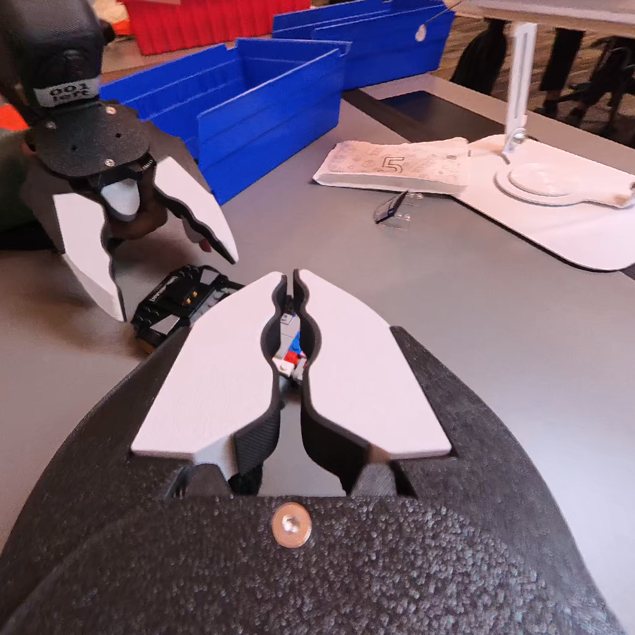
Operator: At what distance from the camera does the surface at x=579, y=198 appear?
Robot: 13.0 inches or so.
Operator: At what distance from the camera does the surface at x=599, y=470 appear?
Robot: 7.5 inches or so.
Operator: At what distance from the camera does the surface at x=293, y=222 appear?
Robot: 13.3 inches or so.
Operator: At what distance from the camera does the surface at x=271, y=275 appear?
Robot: 4.8 inches or so.
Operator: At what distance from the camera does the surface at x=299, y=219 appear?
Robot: 13.4 inches or so.
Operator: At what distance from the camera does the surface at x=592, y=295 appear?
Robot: 10.4 inches or so.
